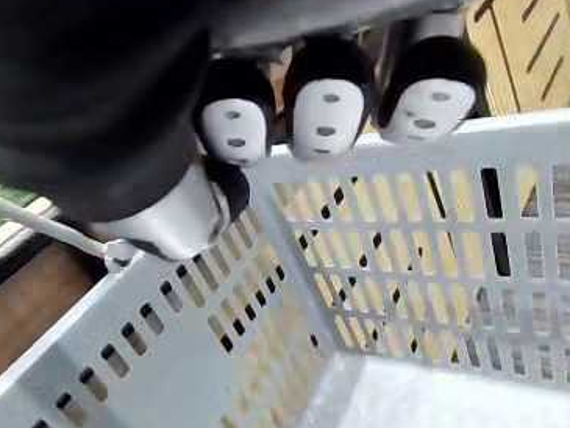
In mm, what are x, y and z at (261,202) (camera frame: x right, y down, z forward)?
(-16, -8, 316)

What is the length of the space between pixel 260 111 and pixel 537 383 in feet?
0.949

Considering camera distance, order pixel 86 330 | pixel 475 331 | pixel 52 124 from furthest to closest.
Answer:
pixel 475 331, pixel 86 330, pixel 52 124

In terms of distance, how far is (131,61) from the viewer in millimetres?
57

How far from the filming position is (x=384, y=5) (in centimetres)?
6.2

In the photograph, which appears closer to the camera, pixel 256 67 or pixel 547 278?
pixel 256 67

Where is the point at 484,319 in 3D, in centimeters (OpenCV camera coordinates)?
(12.0, 6.3, 30.2)

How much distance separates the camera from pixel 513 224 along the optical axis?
0.861 ft

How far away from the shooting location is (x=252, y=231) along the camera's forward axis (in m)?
0.313

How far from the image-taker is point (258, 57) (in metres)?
0.080

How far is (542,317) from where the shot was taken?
0.286 metres

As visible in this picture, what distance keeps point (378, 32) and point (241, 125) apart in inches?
1.38

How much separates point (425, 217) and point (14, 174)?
0.253 metres

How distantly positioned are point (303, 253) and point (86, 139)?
0.286m

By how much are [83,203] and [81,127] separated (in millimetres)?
17

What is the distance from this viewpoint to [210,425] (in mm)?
280

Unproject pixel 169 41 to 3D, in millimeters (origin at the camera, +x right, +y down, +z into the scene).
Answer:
(-15, -23, 59)

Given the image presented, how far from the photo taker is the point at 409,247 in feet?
1.010

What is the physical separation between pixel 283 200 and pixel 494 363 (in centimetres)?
16.9

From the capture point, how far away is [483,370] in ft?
1.043

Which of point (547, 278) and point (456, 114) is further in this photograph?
point (547, 278)

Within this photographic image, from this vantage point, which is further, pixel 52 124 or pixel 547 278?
pixel 547 278

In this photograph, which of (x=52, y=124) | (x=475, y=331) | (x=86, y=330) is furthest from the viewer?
(x=475, y=331)
